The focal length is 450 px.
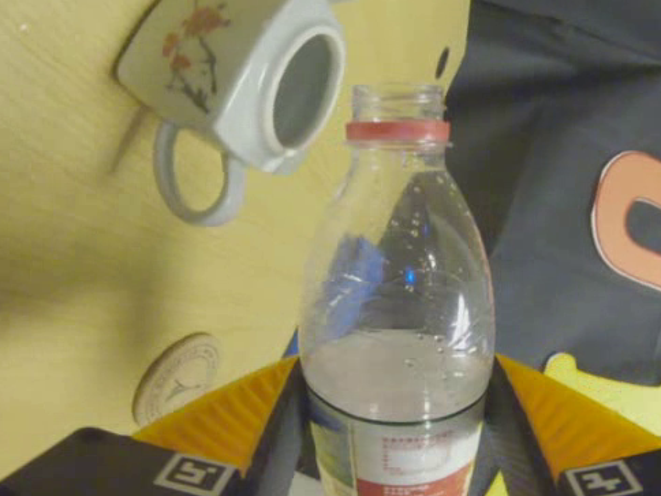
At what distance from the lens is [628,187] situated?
0.681m

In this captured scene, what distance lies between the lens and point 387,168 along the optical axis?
0.112m

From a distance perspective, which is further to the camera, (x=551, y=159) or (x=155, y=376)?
(x=551, y=159)

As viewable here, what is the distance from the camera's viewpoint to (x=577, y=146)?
0.704m

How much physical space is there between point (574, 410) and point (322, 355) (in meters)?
0.071

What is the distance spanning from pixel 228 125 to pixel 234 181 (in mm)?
27

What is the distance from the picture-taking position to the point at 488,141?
732 mm

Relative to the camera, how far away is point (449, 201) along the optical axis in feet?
0.373

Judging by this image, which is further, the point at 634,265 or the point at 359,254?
the point at 634,265

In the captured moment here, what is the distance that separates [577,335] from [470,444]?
0.615 metres

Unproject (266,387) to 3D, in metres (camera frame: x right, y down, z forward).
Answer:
(-0.021, 0.049, 0.129)

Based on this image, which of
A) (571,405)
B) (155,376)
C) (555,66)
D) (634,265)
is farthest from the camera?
(555,66)

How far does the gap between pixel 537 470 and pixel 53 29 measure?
184mm

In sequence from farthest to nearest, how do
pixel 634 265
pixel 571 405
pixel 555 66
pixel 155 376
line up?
pixel 555 66 > pixel 634 265 > pixel 155 376 > pixel 571 405

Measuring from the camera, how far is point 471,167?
0.719 metres

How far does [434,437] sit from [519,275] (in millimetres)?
603

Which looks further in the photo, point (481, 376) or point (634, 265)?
point (634, 265)

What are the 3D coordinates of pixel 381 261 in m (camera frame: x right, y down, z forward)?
(0.013, 0.004, 0.111)

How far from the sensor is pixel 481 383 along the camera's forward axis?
119mm

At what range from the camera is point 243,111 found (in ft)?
0.377

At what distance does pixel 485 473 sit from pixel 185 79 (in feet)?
2.309

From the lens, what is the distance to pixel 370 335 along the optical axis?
4.41 inches

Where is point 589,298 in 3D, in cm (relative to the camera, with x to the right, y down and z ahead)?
(42.1, 11.3, 63.3)
